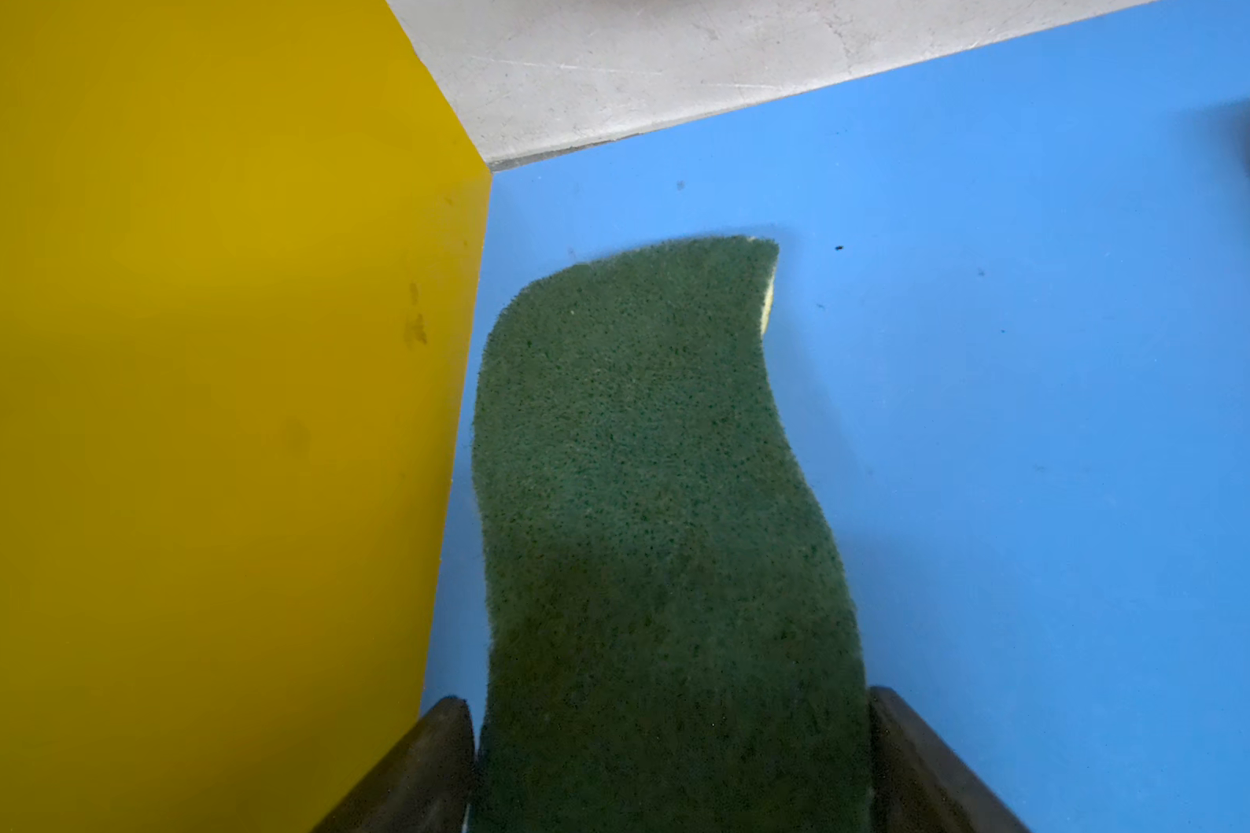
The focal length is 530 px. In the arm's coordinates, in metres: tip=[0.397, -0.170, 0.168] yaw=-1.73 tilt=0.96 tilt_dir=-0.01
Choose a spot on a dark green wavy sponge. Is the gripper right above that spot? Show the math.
Dark green wavy sponge: pixel (646, 512)
Spot straight below the gripper: (663, 731)
Gap right in the picture ≈ -0.002 m
Gap up in the picture ≈ 0.036 m
Picture right, in the arm's axes = (cos(yaw), sin(yaw)) = (cos(-1.73), sin(-1.73)) = (-0.159, -0.987)
Picture up, in the arm's axes = (-sin(yaw), cos(yaw)) = (0.987, -0.159)
Move = gap right × picture right + gap up × picture up = -0.002 × (-0.159, -0.987) + 0.036 × (0.987, -0.159) = (0.036, -0.004) m
Target = tip + move = (0.397, -0.170) + (0.036, -0.004) = (0.433, -0.174) m
Length of the move = √(0.036² + (-0.004)²) = 0.036 m
Lined up (within 0.02 m)? 0.036 ≥ 0.02, so no
